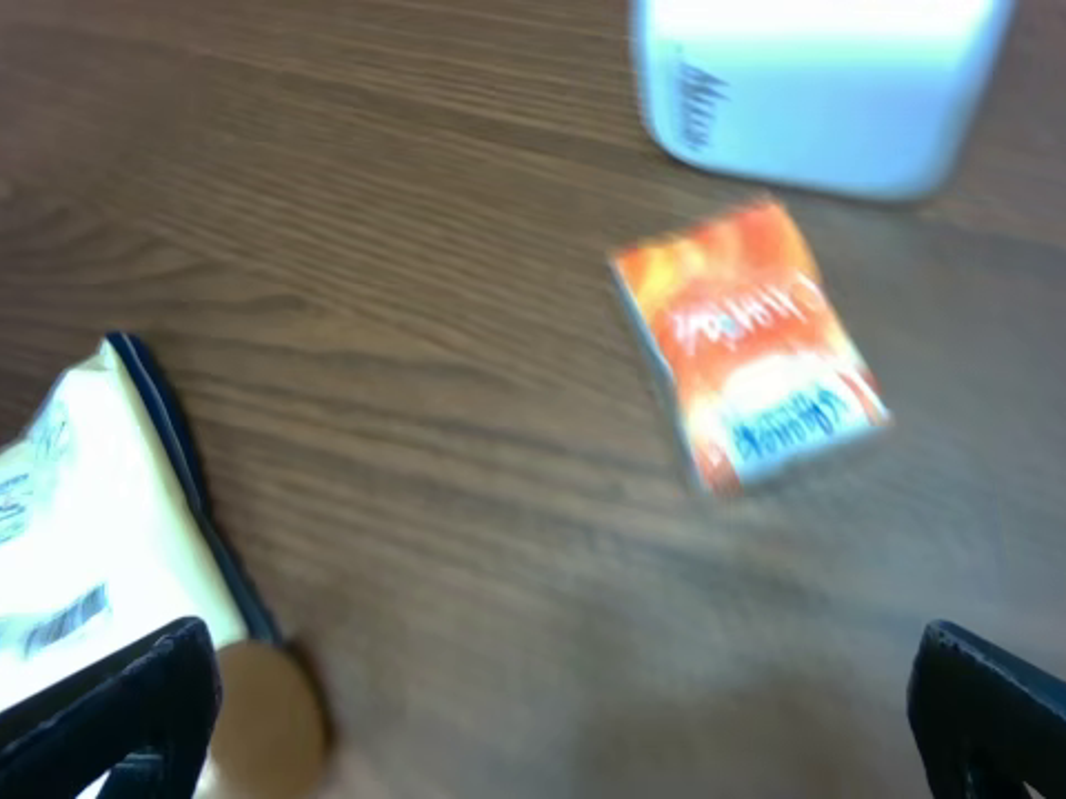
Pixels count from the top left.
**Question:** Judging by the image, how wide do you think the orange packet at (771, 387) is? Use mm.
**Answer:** Around 49 millimeters across.

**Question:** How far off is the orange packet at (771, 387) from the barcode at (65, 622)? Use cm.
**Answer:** My estimate is 21.5 centimeters.

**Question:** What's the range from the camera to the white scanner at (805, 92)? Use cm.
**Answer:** Looks like 19.7 centimeters.

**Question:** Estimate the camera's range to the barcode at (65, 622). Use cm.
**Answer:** Around 21.2 centimeters.

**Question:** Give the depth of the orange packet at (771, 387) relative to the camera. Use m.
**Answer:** 0.185 meters or so.

